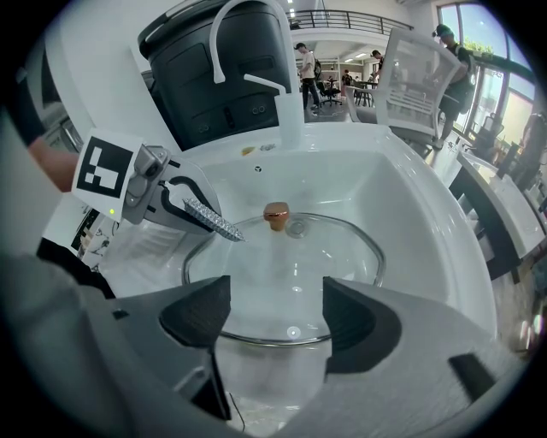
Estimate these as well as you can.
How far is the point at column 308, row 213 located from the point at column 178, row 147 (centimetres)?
57.5

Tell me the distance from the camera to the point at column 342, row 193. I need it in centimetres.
31.5

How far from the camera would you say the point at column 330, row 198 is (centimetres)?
32.9

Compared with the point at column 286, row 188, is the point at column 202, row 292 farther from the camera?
No.

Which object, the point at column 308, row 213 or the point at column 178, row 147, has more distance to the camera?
point at column 178, row 147

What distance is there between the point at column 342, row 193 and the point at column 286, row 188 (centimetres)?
14.8

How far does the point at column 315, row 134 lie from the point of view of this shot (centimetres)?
27.2

